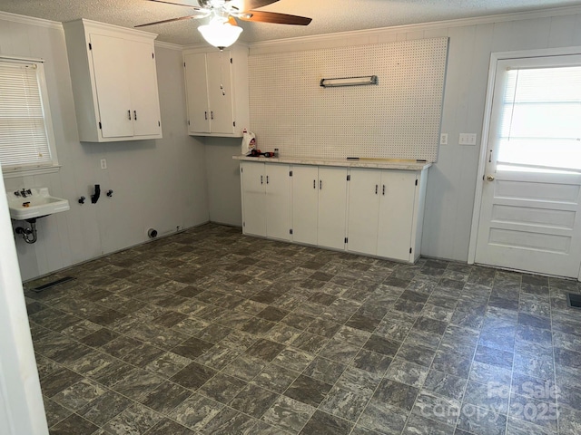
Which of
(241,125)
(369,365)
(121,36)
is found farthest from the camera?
(241,125)

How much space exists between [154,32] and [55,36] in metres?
0.95

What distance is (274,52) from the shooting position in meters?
4.78

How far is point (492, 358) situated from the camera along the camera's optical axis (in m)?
2.54

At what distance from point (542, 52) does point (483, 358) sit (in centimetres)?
275

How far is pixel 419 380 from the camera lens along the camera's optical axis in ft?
7.65

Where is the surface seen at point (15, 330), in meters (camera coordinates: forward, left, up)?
(0.54, 0.38, -0.16)

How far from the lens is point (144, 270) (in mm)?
4039

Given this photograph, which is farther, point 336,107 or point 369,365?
point 336,107

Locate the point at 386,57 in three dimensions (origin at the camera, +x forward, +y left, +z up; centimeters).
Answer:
(411, -102, 170)

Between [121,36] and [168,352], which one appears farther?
[121,36]

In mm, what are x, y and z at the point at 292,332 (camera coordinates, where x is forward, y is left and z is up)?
(2855, -17, -847)

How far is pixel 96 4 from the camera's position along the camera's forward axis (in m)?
3.12

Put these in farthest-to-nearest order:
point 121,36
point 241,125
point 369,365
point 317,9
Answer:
point 241,125, point 121,36, point 317,9, point 369,365

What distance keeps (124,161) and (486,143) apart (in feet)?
13.0

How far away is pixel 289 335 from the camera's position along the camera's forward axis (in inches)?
111

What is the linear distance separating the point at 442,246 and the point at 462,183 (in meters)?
0.72

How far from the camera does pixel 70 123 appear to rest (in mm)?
3930

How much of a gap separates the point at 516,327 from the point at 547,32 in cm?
258

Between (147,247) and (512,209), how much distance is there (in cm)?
409

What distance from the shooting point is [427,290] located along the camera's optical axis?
353 cm

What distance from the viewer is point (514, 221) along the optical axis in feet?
12.7

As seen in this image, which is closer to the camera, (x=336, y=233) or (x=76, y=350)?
(x=76, y=350)
